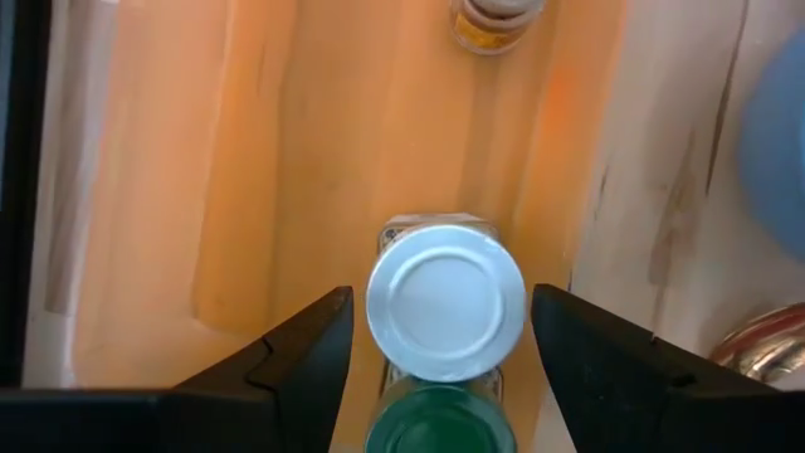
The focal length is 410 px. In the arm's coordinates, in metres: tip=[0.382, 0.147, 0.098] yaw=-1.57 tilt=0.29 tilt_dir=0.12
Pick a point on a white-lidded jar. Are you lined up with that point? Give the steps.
White-lidded jar: pixel (447, 300)
Where the gripper would land: (443, 300)
Offset right in the picture ~ 0.001 m
Offset up in the picture ~ 0.000 m
Picture right, in the arm's axes = (cos(yaw), sin(yaw)) = (cos(-1.57), sin(-1.57)) = (0.001, -1.000)
Picture up, in the arm's axes = (-sin(yaw), cos(yaw)) = (1.000, 0.001)
Move = offset right * picture right + offset up * picture up = 0.001 * (0.001, -1.000) + 0.000 * (1.000, 0.001) = (0.000, -0.001) m
Target = tip + move = (0.382, 0.147) + (0.000, -0.001) = (0.382, 0.146) m
Distance to move = sqrt(0.000**2 + (-0.001)**2) = 0.001 m
Lined up (within 0.02 m)? 0.001 < 0.02, so yes
